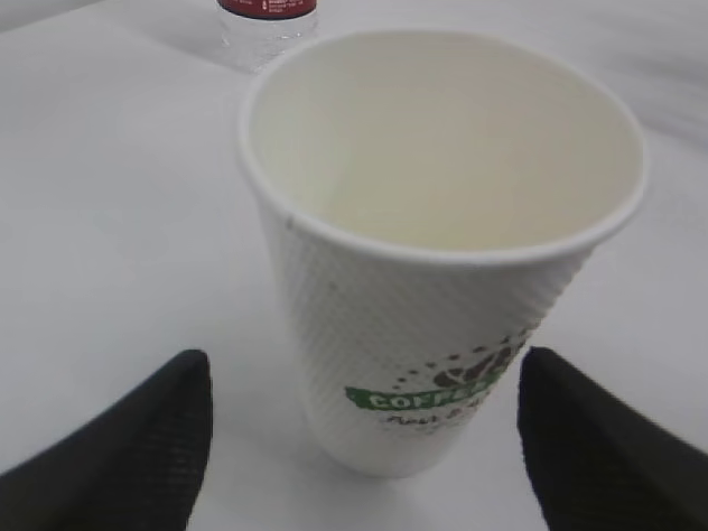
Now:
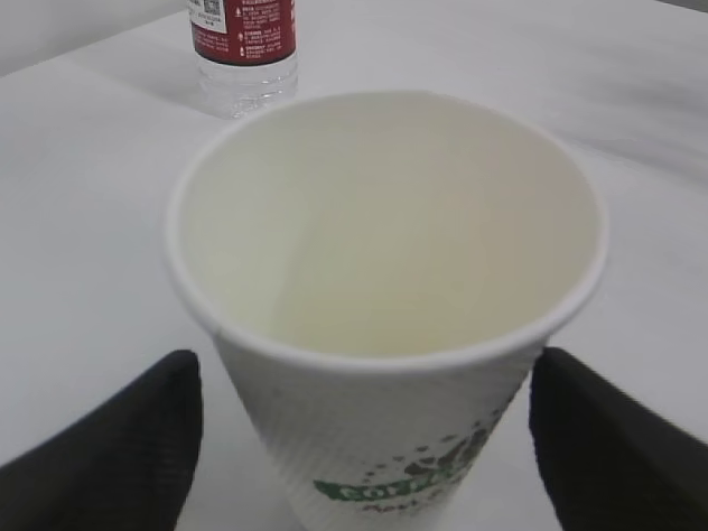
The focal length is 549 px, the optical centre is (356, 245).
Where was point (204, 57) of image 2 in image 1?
[227, 10]
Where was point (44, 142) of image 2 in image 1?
[67, 90]
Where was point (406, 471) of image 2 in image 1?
[434, 380]
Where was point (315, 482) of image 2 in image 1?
[347, 388]
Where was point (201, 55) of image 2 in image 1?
[223, 8]
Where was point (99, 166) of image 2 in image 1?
[122, 114]
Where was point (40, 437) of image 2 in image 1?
[74, 361]
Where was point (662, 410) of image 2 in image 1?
[668, 360]
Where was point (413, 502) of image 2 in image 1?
[434, 418]
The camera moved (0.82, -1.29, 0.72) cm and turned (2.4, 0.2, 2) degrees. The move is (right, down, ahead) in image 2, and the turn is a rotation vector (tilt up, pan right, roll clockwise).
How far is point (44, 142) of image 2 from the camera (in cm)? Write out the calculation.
Match in image 1: (67, 90)
Lens distortion: small
With the camera's turn undone = (67, 90) rotated by (-2.4, -0.2, -2) degrees = (63, 124)
Shift in x = 63 - 44 = 19 px
Pixels from centre = 63 - 356 = -293 px
Depth = (focal length * move right - pixels from centre * move ahead) / shift = (549 * 0.82 - (-293) * 0.72) / 19 = (450.18 - (-210.96)) / 19 = 661.14 / 19 = 34.8 cm
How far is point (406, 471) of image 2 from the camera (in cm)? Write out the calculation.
Match in image 1: (434, 380)
Lens distortion: small
With the camera's turn undone = (434, 380) rotated by (-2.4, -0.2, -2) degrees = (438, 402)
Shift in y = 402 - 471 = -69 px
Pixels from centre = 402 - 245 = 157 px
Depth = (focal length * move down - pixels from centre * move ahead) / shift = (549 * (-1.29) - 157 * 0.72) / (-69) = (-708.21 - 113.04) / (-69) = -821.25 / (-69) = 11.9 cm
